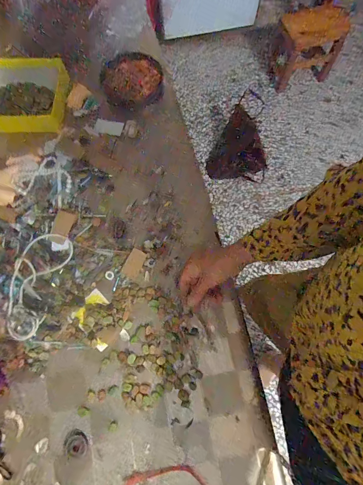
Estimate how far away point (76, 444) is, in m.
0.446
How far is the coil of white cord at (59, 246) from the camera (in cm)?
49.4
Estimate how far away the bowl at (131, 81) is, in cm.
65.9
